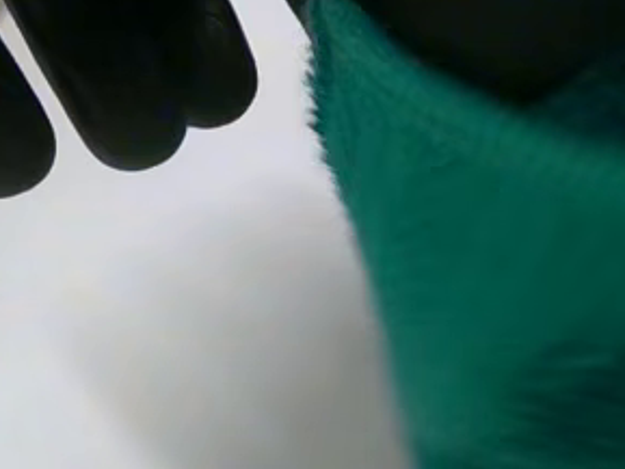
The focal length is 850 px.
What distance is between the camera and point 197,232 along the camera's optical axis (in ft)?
0.977

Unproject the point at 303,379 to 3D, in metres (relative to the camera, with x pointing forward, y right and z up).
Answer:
(0.233, -0.003, -0.039)

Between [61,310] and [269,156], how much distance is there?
3.89 inches

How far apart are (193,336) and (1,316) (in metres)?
0.114

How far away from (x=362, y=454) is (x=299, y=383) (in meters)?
0.031

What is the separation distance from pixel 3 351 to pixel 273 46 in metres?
0.162

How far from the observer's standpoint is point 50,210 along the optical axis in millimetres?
370

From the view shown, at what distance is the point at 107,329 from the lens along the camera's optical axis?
0.294 meters

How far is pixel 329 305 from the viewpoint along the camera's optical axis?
0.244 meters

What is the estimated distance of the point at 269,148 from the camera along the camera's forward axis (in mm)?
304

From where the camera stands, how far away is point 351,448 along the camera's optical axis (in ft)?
0.696

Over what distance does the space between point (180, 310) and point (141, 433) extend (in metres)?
0.043

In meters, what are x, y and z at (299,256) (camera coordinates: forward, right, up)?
(0.263, -0.005, -0.006)

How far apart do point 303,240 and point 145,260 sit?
0.231 feet

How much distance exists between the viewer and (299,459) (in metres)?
0.219

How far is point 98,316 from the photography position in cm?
30.1

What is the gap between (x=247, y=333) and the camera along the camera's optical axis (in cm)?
25.5

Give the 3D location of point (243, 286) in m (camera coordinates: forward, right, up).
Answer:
(0.268, -0.022, -0.016)
